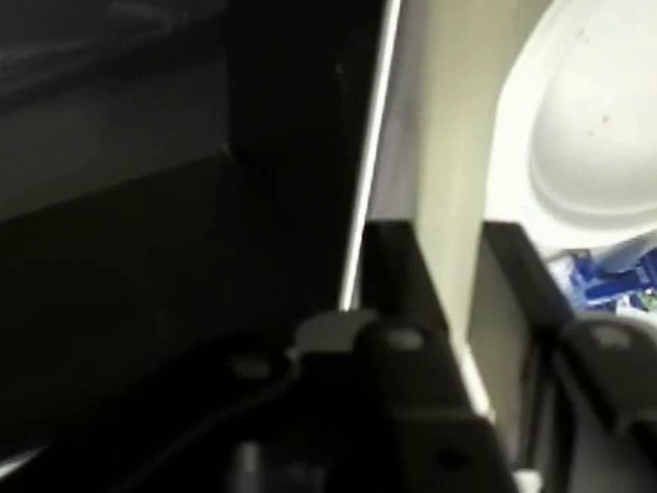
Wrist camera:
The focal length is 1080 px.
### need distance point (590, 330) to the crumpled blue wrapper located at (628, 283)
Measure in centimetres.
Looks like 19.8 cm.

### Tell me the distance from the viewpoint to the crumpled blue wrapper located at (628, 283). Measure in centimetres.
I'd say 32.3 cm.

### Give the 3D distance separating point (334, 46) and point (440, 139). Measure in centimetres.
That's roughly 6.9 cm.

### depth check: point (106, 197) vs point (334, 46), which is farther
Point (106, 197) is the more distant one.

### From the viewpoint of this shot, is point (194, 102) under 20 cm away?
No.

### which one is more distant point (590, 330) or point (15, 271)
Looks like point (15, 271).

